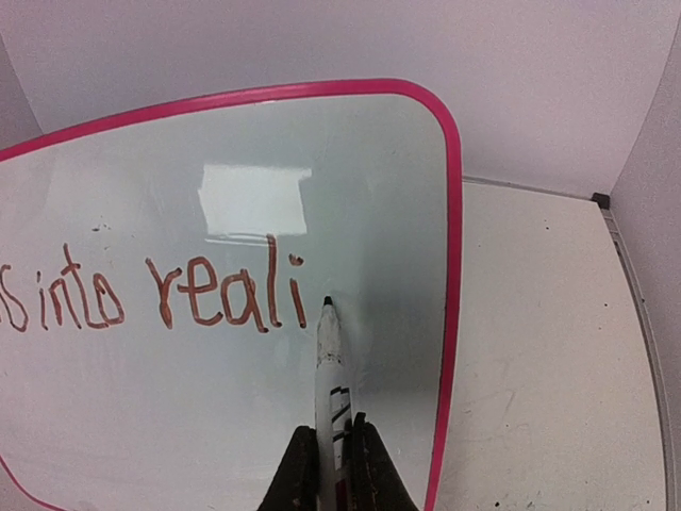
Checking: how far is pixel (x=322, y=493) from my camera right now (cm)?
7.3 centimetres
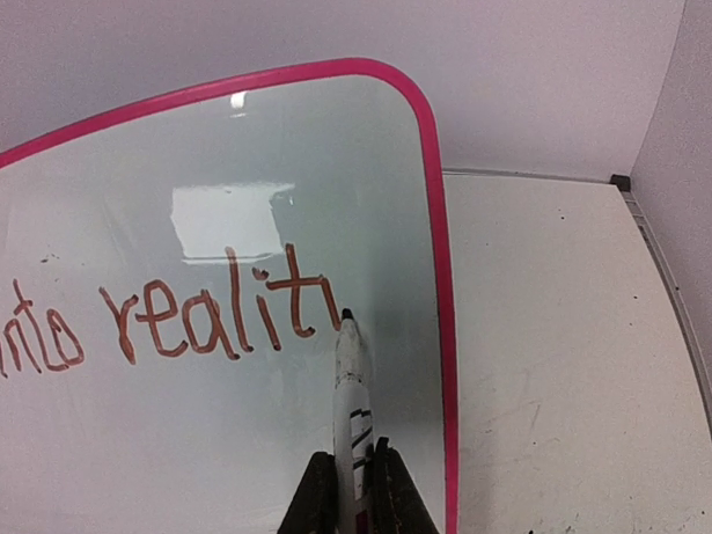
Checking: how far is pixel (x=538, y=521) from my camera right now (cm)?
22.5 centimetres
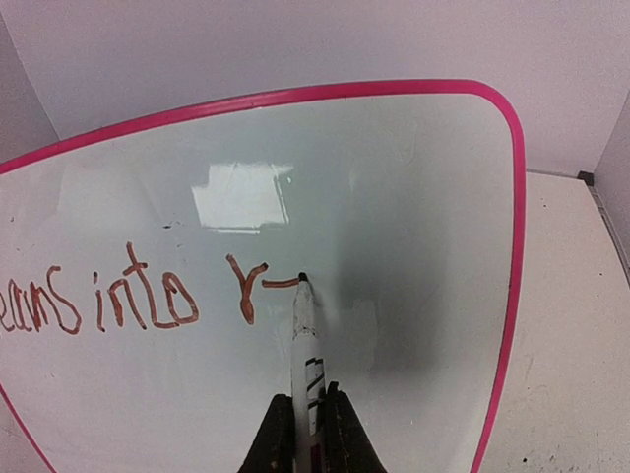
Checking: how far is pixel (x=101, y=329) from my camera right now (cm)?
15.3 centimetres
